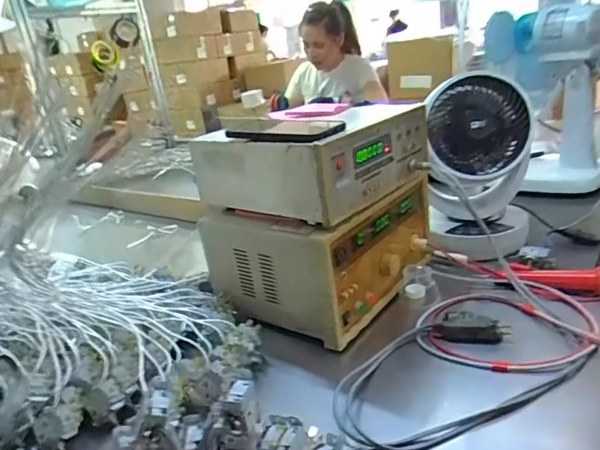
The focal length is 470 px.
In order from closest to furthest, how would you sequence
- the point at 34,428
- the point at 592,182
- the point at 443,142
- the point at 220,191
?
the point at 34,428, the point at 220,191, the point at 443,142, the point at 592,182

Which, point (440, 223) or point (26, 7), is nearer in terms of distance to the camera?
point (440, 223)

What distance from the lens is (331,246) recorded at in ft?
1.978

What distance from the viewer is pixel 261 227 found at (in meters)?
0.672

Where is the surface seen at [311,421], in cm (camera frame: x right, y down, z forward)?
(1.5, 24.7, 59.0)

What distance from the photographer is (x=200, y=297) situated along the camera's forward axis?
2.342ft

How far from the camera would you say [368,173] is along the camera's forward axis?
25.77 inches

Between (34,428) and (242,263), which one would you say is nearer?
(34,428)

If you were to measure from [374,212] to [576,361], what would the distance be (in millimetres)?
310

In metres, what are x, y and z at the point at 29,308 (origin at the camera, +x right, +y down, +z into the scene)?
(-0.386, 0.119, 0.670)

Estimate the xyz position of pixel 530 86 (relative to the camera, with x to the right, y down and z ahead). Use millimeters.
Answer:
(555, -333, 1131)

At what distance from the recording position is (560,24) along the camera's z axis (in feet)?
3.270

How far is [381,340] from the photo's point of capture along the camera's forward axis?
2.373 feet

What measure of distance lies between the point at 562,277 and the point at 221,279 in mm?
537

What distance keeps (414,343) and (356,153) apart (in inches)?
10.75

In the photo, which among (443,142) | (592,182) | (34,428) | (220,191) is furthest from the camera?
(592,182)

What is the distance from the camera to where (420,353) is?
24.92 inches

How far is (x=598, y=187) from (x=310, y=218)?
813 millimetres

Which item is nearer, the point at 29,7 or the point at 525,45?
the point at 525,45

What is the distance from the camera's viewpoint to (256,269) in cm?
69.8

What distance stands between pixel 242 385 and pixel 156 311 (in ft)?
0.876

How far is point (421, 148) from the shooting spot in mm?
755

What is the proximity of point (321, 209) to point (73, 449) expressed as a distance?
0.416 metres
